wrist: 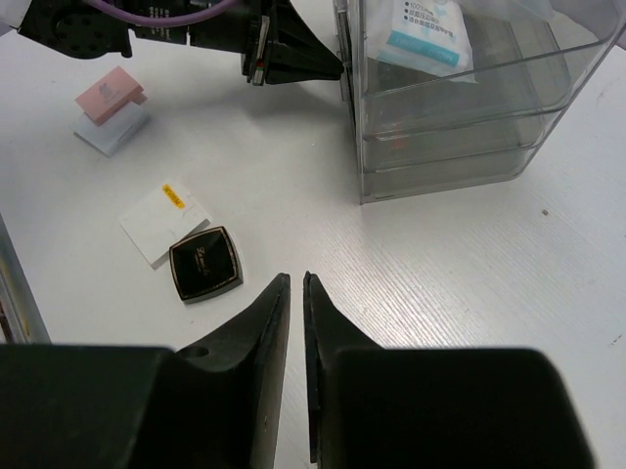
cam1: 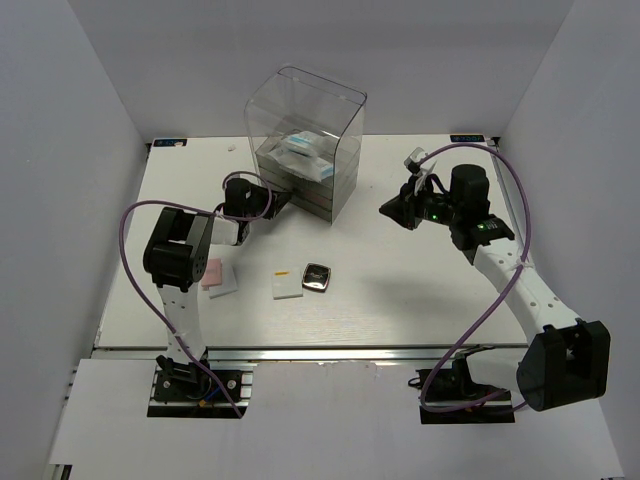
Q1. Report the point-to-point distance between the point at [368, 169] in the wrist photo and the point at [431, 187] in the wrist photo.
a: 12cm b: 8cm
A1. b

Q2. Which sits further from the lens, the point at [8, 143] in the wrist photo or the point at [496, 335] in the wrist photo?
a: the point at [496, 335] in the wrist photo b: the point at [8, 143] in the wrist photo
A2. b

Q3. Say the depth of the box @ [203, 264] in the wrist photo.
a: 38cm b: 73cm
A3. a

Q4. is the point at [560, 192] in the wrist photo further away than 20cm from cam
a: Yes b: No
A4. a

